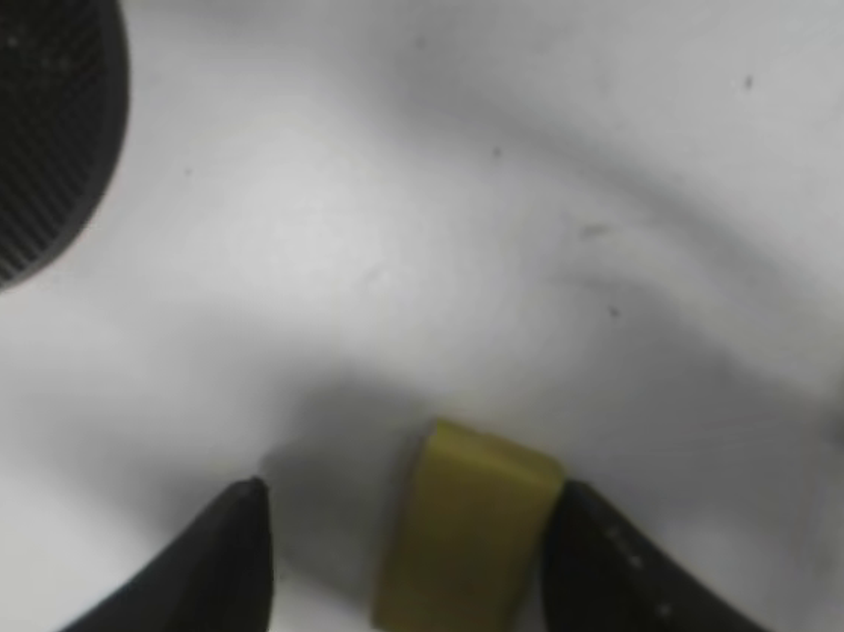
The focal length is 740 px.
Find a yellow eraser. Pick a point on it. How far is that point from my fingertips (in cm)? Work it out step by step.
Where the fingertips would meet: pixel (406, 553), depth ~ 12.0 cm
Yellow eraser: pixel (465, 552), depth ~ 11.8 cm
Ahead = object depth - fingertip depth = 11.8 - 12.0 = -0.2 cm
Right of the fingertips ~ 0.9 cm
Down from the fingertips ~ -0.1 cm
Straight-line distance = sqrt(ahead**2 + right**2 + down**2) = sqrt((-0.2)**2 + 0.9**2 + (-0.1)**2) = 0.9 cm
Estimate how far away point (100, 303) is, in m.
0.129
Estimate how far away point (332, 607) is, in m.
0.136
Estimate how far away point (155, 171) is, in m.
0.122
